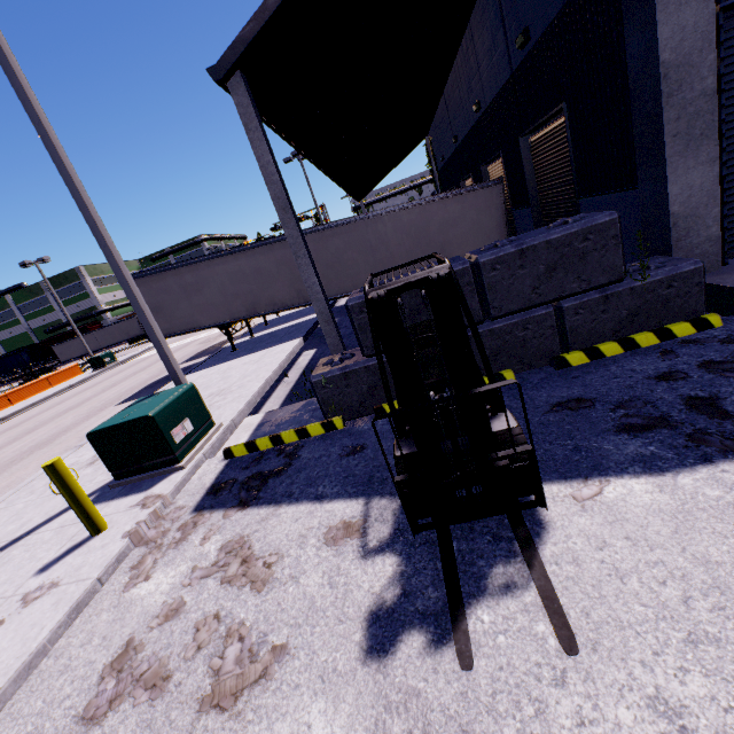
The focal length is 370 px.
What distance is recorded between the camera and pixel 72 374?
31578mm

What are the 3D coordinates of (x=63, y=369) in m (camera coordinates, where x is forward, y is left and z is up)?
(30.84, 25.49, -0.24)

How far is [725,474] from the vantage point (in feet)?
9.61

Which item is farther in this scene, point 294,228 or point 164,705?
point 294,228

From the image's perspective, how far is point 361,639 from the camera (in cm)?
267

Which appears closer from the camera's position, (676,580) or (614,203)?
(676,580)

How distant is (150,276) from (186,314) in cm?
197

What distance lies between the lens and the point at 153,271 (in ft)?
48.8

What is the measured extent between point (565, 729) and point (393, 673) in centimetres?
100

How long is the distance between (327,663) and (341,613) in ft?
1.19

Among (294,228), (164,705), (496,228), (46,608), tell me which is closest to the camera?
(164,705)

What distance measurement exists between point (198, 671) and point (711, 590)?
3.61 m

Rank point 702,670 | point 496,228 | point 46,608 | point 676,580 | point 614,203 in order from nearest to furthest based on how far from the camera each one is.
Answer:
point 702,670 < point 676,580 < point 46,608 < point 614,203 < point 496,228

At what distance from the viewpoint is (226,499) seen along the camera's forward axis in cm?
509

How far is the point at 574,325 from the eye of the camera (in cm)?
546

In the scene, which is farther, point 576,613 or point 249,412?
point 249,412

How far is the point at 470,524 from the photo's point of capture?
330 cm

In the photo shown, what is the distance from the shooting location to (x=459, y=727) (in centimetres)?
204

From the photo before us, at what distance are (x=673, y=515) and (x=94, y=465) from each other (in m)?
9.70

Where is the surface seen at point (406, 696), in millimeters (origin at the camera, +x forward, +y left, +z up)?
(2254, -243, -2025)

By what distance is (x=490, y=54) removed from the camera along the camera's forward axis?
10992 mm

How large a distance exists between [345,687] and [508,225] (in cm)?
1567

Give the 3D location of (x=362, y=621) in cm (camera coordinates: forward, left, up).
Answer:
(280, 3, -194)
